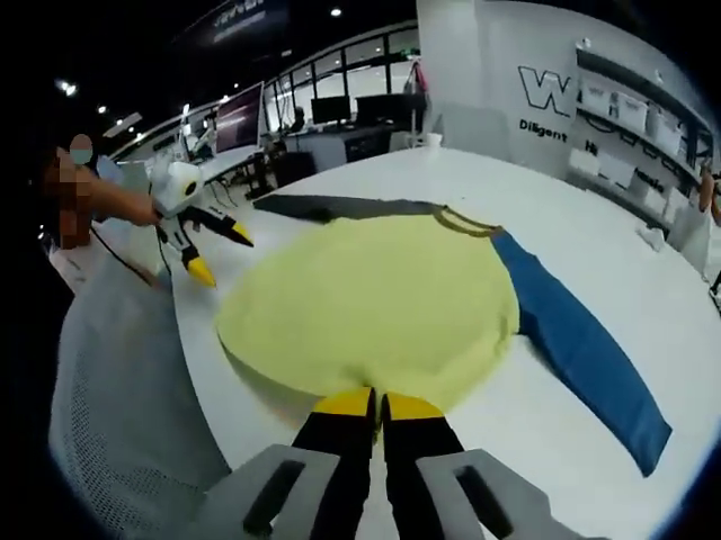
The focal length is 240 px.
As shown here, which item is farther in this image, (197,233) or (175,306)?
(197,233)

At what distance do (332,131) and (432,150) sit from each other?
1.635 meters

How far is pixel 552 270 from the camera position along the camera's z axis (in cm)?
29.2

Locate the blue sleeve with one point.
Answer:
(581,336)

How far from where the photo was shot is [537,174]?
0.699m

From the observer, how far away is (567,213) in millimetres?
450

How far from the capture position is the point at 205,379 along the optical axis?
199 mm

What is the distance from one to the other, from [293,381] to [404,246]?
24.1 cm

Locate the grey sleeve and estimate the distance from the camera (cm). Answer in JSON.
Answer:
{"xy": [338, 208], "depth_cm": 47.3}

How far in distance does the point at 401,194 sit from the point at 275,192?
37.1 centimetres

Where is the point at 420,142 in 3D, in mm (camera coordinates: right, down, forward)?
(510, -1502, 2234)

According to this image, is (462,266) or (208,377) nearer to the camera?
(208,377)

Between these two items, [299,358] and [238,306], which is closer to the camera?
[299,358]

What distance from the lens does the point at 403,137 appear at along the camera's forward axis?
2144mm

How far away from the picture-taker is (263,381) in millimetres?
201

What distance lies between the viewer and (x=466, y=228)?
1.239ft

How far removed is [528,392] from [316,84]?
5.683 meters

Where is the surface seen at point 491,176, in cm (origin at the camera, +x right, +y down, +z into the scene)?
(37.4, -33.2, 63.6)

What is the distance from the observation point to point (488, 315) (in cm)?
24.2
